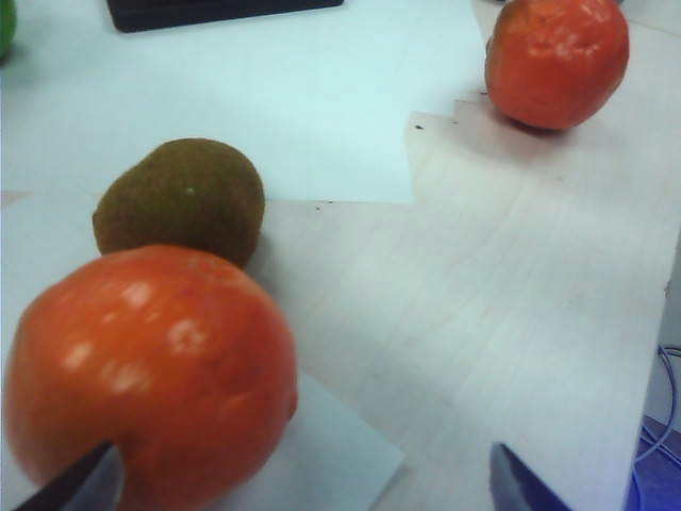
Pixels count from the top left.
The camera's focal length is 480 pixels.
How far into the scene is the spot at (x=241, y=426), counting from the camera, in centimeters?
11.3 cm
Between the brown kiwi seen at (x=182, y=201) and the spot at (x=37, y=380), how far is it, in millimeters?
82 mm
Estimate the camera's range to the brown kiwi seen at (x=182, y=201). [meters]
0.173 m
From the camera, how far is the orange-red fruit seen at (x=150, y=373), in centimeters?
10.5 cm
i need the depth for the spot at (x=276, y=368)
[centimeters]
12.4 cm
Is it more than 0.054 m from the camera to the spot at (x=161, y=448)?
yes
